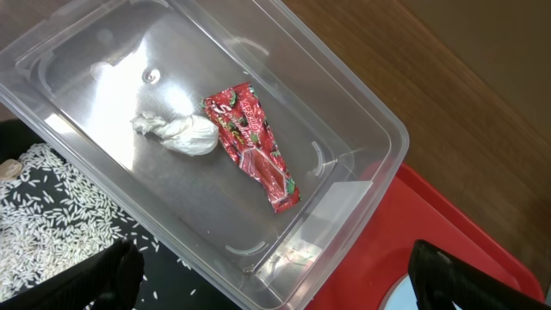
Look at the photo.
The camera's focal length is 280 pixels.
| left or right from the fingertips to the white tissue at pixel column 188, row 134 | Left |
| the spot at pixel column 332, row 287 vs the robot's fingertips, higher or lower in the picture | Lower |
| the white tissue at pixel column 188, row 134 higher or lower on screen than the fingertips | Higher |
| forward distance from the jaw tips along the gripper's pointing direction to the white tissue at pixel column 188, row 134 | 6.2 inches |
